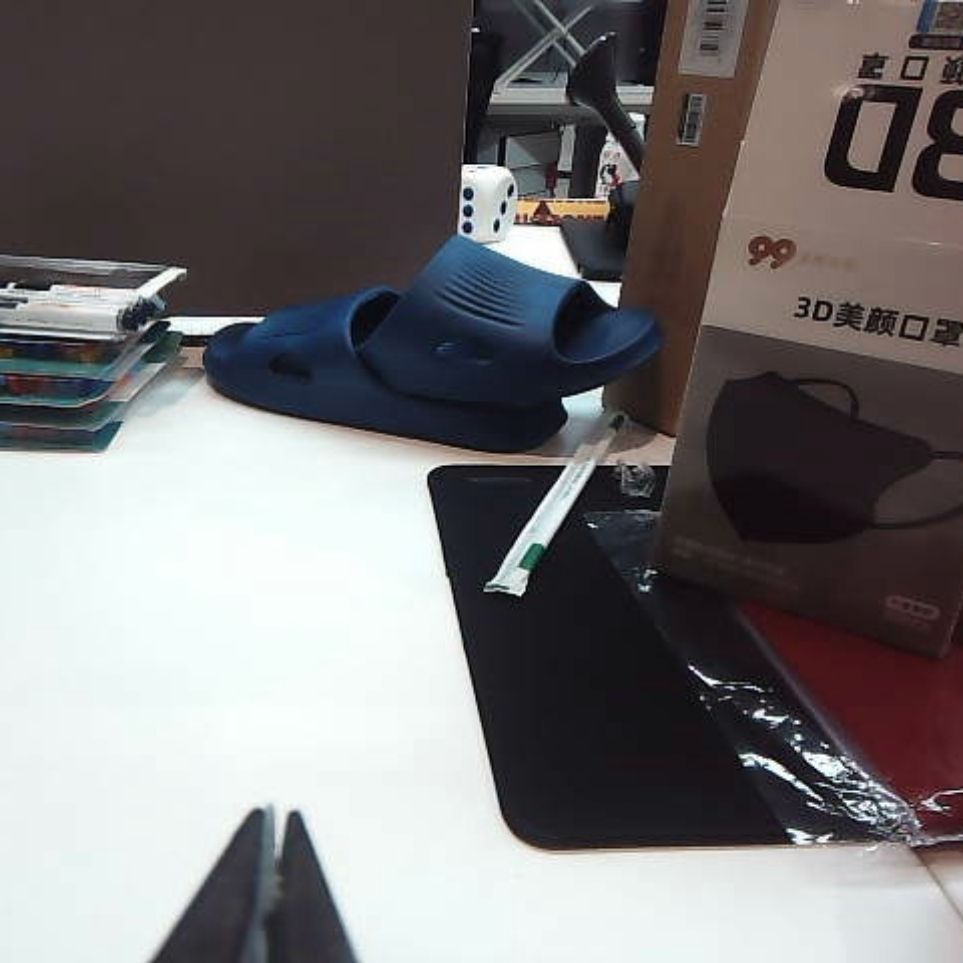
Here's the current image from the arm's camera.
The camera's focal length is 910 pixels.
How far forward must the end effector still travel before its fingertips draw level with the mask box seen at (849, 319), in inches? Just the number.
11
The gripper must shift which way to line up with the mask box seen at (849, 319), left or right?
right
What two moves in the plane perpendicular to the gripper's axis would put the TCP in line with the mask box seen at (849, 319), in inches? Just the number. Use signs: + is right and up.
(7, -2)
